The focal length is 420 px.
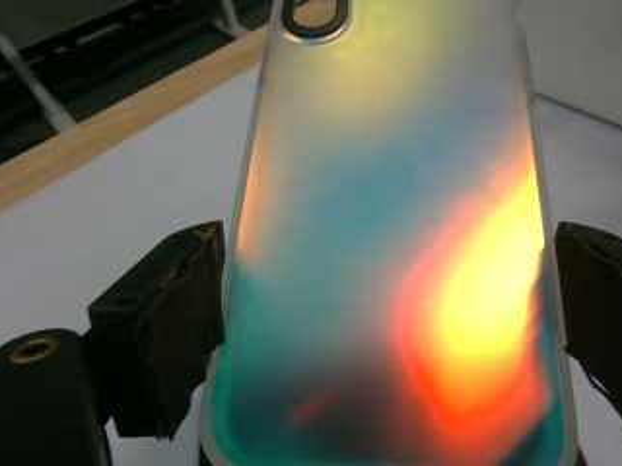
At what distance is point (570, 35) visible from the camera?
27.0 cm

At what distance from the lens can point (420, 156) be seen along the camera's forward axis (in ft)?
0.356

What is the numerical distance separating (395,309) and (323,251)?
0.071 ft

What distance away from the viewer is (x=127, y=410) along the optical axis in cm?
7.1

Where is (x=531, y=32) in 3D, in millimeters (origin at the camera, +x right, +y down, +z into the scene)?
(159, -145, 290)

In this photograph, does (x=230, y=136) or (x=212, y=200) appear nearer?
(x=212, y=200)

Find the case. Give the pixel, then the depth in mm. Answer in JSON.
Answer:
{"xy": [393, 241], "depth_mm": 99}

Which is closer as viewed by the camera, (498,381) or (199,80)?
(498,381)

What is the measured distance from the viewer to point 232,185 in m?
0.314

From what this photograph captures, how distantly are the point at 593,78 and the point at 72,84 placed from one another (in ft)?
6.247

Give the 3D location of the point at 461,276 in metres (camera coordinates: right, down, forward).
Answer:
(0.034, 0.010, 0.093)

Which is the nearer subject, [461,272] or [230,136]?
[461,272]

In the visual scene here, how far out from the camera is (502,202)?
0.320 ft

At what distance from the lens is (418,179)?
105 millimetres

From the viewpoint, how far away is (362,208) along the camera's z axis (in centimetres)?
10.4

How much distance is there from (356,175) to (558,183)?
0.220 metres

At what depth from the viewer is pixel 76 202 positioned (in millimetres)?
329

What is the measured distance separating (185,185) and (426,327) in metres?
0.266
